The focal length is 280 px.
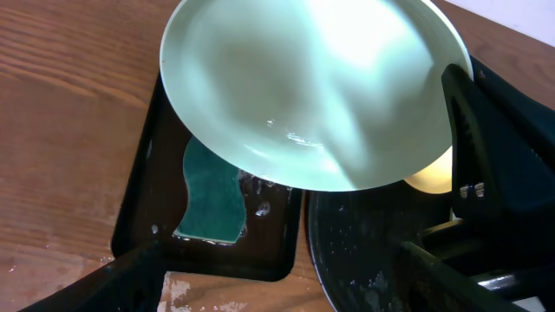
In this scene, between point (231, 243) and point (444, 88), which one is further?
point (231, 243)

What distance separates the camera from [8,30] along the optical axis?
30.9 cm

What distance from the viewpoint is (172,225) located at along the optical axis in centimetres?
31.3

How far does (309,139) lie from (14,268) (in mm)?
308

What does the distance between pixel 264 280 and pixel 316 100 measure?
231 mm

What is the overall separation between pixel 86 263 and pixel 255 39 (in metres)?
0.28

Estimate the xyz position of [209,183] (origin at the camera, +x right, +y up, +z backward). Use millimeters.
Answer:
(-82, -31, -325)

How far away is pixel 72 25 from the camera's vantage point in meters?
0.33

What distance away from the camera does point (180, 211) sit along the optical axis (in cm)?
31.9

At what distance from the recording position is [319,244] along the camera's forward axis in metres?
0.36

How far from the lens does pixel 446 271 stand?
0.07m

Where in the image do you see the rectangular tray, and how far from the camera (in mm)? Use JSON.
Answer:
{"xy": [140, 183], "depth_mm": 311}

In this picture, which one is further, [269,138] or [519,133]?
[269,138]

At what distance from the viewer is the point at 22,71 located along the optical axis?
30.5 centimetres

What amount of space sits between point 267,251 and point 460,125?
0.862 feet

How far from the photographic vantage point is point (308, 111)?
0.21 meters

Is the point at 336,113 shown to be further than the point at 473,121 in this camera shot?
Yes

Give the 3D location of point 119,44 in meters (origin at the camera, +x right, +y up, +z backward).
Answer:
(-0.198, 0.138, -0.342)

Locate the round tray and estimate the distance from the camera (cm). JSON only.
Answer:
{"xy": [364, 269], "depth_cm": 37.4}
